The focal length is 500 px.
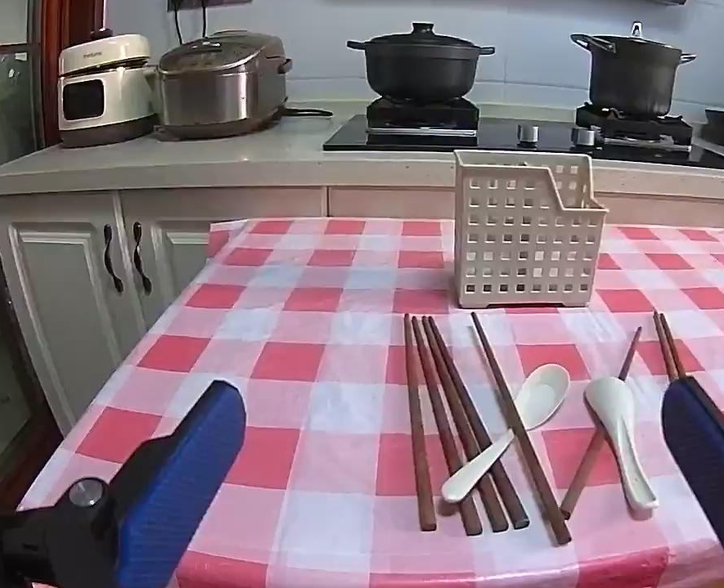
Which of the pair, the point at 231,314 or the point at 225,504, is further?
the point at 231,314

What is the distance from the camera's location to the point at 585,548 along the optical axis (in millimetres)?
241

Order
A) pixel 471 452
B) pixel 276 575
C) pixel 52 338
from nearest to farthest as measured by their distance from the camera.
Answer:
pixel 276 575, pixel 471 452, pixel 52 338

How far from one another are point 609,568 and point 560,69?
49.37 inches

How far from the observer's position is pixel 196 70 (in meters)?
0.883

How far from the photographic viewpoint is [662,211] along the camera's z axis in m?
0.714

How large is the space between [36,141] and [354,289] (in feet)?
4.132

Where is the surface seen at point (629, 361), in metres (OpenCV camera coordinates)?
(0.230, 0.063, 0.395)

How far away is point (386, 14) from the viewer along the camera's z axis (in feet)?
3.775

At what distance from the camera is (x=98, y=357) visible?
98.4cm

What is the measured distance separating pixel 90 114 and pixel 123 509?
3.701 ft

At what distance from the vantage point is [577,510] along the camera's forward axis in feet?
0.877

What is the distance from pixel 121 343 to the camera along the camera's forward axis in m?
0.958

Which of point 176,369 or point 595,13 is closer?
point 176,369

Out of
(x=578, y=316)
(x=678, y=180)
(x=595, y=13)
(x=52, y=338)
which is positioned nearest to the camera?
(x=578, y=316)

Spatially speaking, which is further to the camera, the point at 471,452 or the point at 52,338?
the point at 52,338

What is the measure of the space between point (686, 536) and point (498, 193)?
0.334m

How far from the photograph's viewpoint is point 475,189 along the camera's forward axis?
450 mm

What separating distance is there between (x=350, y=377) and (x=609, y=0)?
1.240 m

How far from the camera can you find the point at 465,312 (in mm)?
498

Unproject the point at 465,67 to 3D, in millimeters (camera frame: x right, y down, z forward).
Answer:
(190, -438, 895)

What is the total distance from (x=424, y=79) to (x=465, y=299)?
0.556 m

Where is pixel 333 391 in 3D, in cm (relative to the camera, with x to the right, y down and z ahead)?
(-2.4, 7.7, 39.6)
